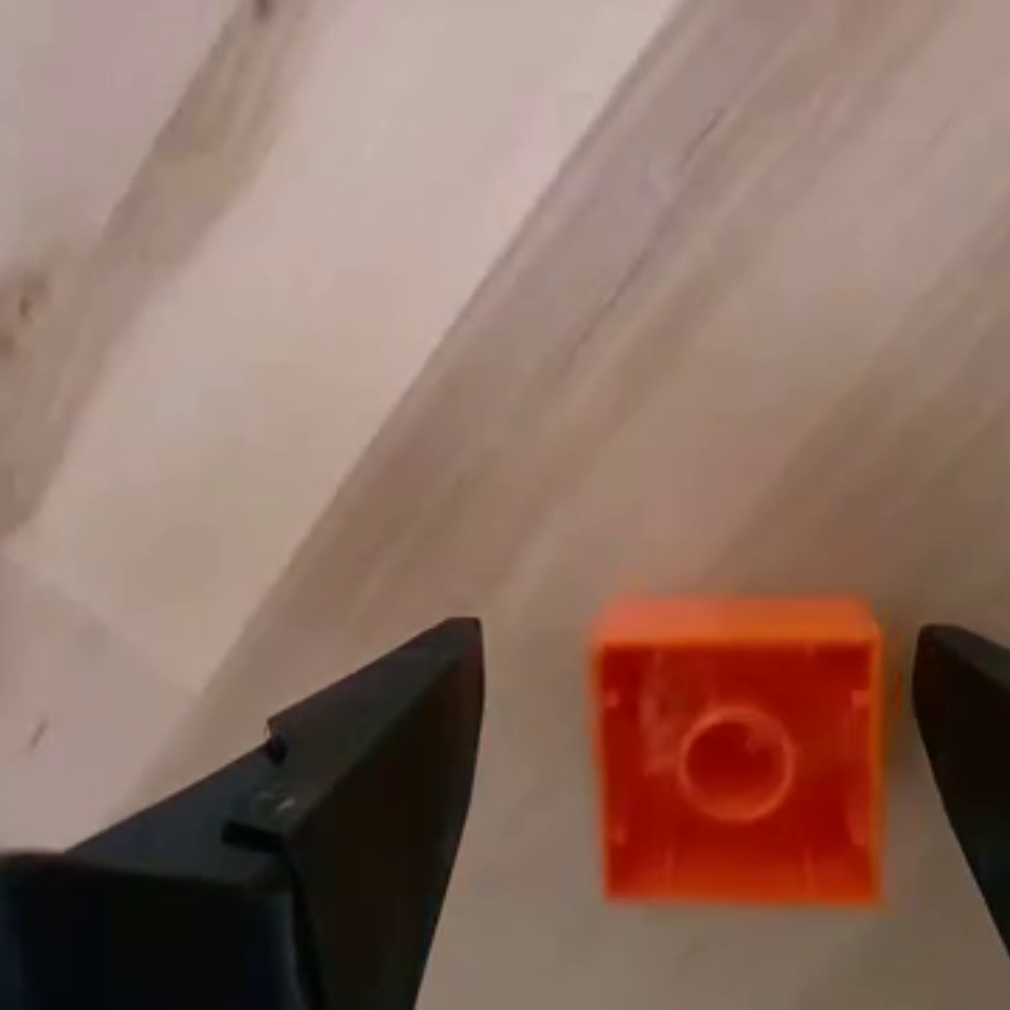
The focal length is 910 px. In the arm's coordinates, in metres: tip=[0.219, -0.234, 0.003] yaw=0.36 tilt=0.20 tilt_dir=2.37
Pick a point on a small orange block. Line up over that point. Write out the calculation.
Small orange block: at (730, 677)
Spot straight below the gripper: (695, 672)
Offset right in the picture ≈ 0.004 m
Offset up in the picture ≈ 0.002 m
Picture right, in the arm's axes = (cos(yaw), sin(yaw)) = (cos(0.36), sin(0.36)) = (0.936, 0.352)
Picture up, in the arm's axes = (-sin(yaw), cos(yaw)) = (-0.352, 0.936)
Move = offset right · picture right + offset up · picture up = 0.004 · (0.936, 0.352) + 0.002 · (-0.352, 0.936) = (0.003, 0.003) m
New position = tip + move = (0.219, -0.234) + (0.003, 0.003) = (0.222, -0.231) m
Length of the move = √(0.003² + 0.003²) = 0.004 m
Lined up to begin with (within 0.02 m)? 0.004 < 0.02, so yes
